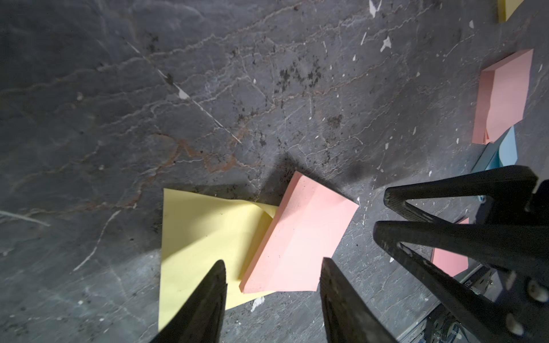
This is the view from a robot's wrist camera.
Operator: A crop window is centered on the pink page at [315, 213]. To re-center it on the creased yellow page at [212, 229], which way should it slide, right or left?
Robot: Left.
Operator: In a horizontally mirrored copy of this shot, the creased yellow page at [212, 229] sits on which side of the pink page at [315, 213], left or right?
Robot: Right.
